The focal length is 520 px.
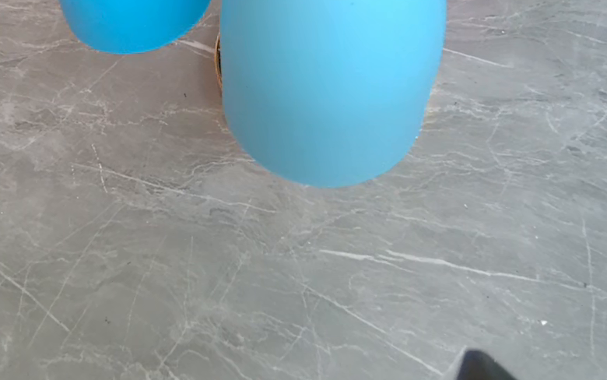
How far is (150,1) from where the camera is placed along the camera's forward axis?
8.46 inches

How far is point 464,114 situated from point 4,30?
386mm

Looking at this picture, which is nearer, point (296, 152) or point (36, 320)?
point (296, 152)

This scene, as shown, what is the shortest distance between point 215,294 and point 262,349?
0.04m

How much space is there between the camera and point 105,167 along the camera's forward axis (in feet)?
1.21

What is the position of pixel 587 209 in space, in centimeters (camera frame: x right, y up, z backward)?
(17.0, -0.6, -37.2)

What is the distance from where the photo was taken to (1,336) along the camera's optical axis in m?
0.32

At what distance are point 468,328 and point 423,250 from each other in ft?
0.15

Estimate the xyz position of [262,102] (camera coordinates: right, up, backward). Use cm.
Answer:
(-1.5, 2.9, -18.0)

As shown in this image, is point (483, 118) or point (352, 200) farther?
point (483, 118)

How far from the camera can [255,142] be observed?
8.00 inches

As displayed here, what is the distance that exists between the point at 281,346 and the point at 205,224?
0.08m

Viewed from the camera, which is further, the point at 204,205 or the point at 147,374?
the point at 204,205

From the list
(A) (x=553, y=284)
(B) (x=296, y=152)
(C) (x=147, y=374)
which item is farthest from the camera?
(A) (x=553, y=284)

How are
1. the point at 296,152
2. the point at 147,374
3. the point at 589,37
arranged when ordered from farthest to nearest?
the point at 589,37 → the point at 147,374 → the point at 296,152

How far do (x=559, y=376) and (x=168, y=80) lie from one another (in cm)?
29.9

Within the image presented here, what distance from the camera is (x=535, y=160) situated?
1.257ft

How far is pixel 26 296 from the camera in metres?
0.33

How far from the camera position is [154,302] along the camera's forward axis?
1.097 feet

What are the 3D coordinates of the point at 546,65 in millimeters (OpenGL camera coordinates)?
(172, 89, -414)

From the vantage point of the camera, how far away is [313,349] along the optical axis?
1.084 feet

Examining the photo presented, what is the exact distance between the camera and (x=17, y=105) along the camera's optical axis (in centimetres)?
38.5

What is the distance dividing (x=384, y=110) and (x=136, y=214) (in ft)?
0.75
